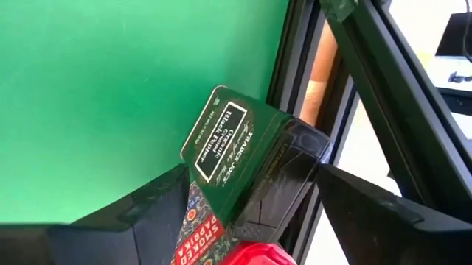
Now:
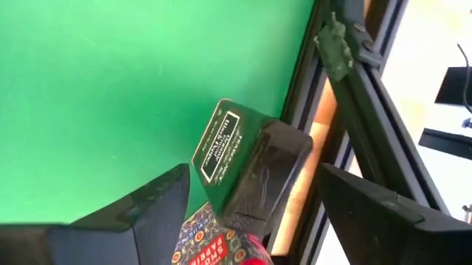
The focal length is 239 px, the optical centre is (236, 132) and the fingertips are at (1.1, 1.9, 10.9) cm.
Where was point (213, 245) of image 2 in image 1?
[207, 224]
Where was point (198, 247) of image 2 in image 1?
[190, 227]
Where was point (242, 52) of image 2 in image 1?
out of view
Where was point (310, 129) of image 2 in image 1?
[306, 88]
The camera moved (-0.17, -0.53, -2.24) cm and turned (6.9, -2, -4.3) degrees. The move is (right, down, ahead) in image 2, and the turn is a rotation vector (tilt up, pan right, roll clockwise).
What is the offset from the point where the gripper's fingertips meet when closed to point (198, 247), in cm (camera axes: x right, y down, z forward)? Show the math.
In image 1: (190, 227)
Lens distortion: small, but the point shifts too little to triangulate reliably
Depth ≈ 15.8 cm
Right of the camera = (x - centre x) · depth / focal length = (198 - 236) · 15.8 / 239 = -2.5 cm
Down from the camera = (y - centre y) · depth / focal length = (247 - 132) · 15.8 / 239 = 7.6 cm
From the fingertips = (right, down, depth) - fingertips = (-2.5, 7.6, 15.8) - (1.1, 1.9, 10.9) = (-3.6, 5.7, 4.9) cm
Between the fingers? no
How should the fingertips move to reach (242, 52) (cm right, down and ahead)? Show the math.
In image 1: out of view, so can't triangulate
Depth ≈ 17.5 cm
Right of the camera = (x - centre x) · depth / focal length = (242 - 236) · 17.5 / 239 = 0.4 cm
Down from the camera = (y - centre y) · depth / focal length = (52 - 132) · 17.5 / 239 = -5.9 cm
From the fingertips = (right, down, depth) - fingertips = (0.4, -5.9, 17.5) - (1.1, 1.9, 10.9) = (-0.7, -7.8, 6.6) cm
Between the fingers? no
